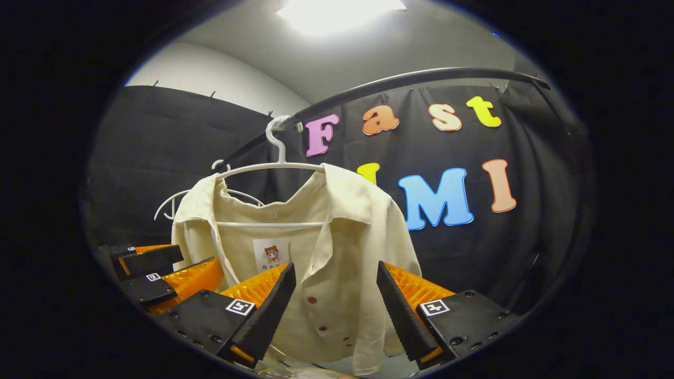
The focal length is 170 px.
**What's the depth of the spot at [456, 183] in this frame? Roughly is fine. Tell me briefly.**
In this image, the depth of the spot at [456, 183] is roughly 0.62 metres.

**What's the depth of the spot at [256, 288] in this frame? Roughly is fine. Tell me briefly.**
In this image, the depth of the spot at [256, 288] is roughly 0.09 metres.

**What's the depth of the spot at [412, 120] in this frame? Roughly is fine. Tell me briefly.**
In this image, the depth of the spot at [412, 120] is roughly 0.80 metres.

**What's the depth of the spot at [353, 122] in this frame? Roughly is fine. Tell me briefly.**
In this image, the depth of the spot at [353, 122] is roughly 0.98 metres.

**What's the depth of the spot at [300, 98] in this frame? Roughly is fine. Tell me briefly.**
In this image, the depth of the spot at [300, 98] is roughly 2.37 metres.

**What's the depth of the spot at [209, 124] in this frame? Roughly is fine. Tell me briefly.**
In this image, the depth of the spot at [209, 124] is roughly 0.76 metres.

